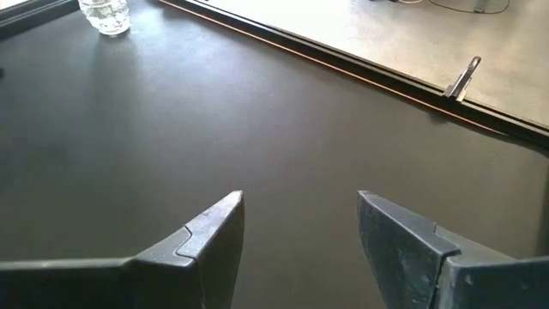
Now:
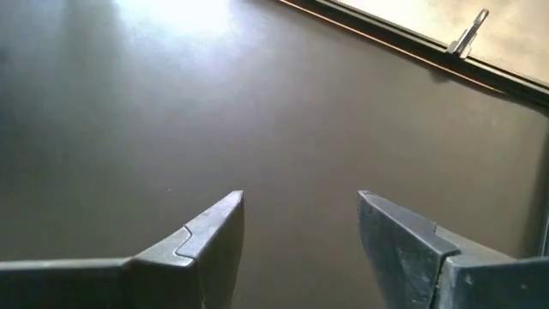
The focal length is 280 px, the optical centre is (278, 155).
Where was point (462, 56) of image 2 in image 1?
[459, 99]
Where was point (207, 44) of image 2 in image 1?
[217, 88]
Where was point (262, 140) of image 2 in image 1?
[266, 179]
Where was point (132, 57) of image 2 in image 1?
[148, 100]
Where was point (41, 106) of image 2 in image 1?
[62, 145]
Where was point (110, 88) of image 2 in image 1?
[125, 129]
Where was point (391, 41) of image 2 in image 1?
[390, 85]
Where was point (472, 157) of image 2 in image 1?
[473, 198]
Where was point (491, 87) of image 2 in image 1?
[490, 129]
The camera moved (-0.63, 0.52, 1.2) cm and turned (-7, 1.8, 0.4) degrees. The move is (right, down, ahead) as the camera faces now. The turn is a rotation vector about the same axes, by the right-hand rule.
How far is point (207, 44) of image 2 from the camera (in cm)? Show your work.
Same point in image 1: (217, 88)
Lens distortion: small
With the camera's turn undone = (217, 88) rotated by (7, -1.8, -0.4) degrees = (205, 50)
Parallax in y = 50 - 44 = 6 px, too small to triangulate
Depth ≈ 38.4 cm
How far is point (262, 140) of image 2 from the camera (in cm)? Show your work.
Same point in image 1: (266, 179)
Lens distortion: small
With the camera's turn undone = (266, 179) rotated by (7, -1.8, -0.4) degrees = (257, 145)
Parallax in x = 257 - 262 = -5 px, too small to triangulate
Depth ≈ 30.1 cm
